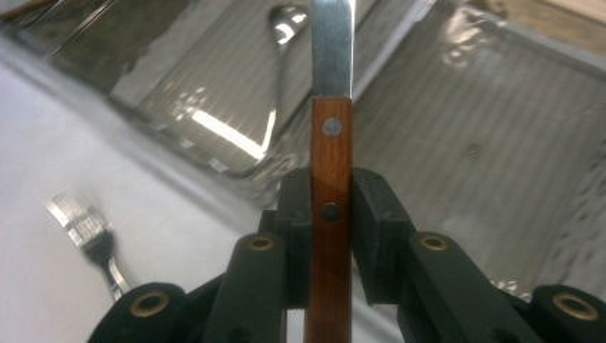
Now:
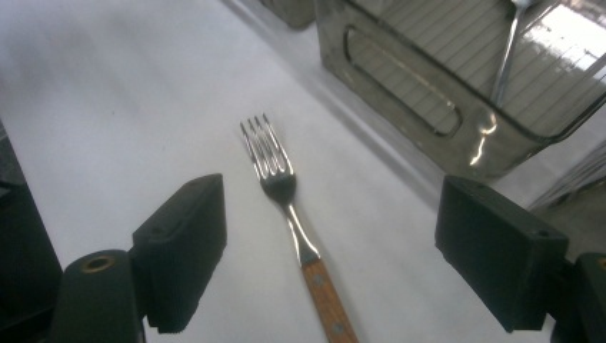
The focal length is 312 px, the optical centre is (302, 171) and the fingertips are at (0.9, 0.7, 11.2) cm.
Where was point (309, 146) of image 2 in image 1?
[123, 202]
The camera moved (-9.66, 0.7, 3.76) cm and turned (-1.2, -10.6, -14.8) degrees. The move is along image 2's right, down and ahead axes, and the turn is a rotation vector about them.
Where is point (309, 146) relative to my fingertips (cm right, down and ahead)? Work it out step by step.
Match in image 1: (123, 202)
Lens distortion: small
Corrected for the turn = (123, 202) rotated by (1.2, 10.6, 14.8) degrees = (192, 157)
Disparity in x = 192 - 309 = -117 px
Pixels from centre = 192 - 302 = -110 px
Depth = (focal length * move right - pixels from centre * move ahead) / disparity = (312 * (-9.66) - (-110) * 3.76) / (-117) = (-3013.92 - (-413.6)) / (-117) = -2600.32 / (-117) = 22.2 cm
Right of the camera = (x - centre x) * depth / focal length = (309 - 302) * 22.2 / 312 = 0.5 cm
Down from the camera = (y - centre y) * depth / focal length = (146 - 171) * 22.2 / 312 = -1.8 cm
Offset = (right, down, depth) - fingertips = (0.5, -1.8, 22.2) - (0.9, 0.7, 11.2) = (-0.4, -2.5, 11.0) cm
Between the fingers? no
